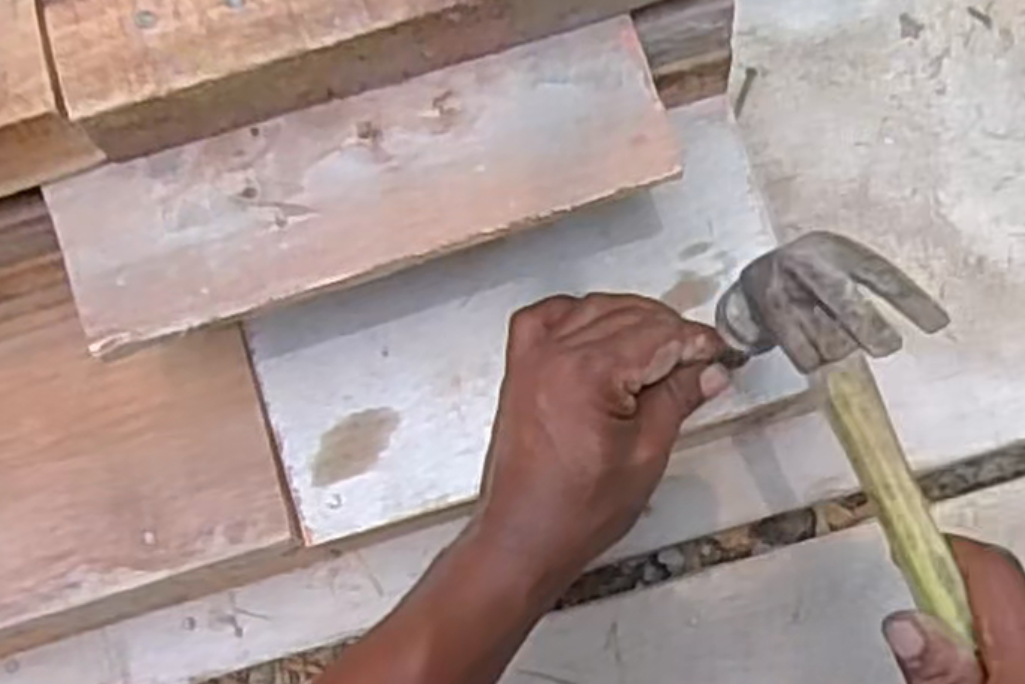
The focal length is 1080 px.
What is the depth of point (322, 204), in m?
0.402
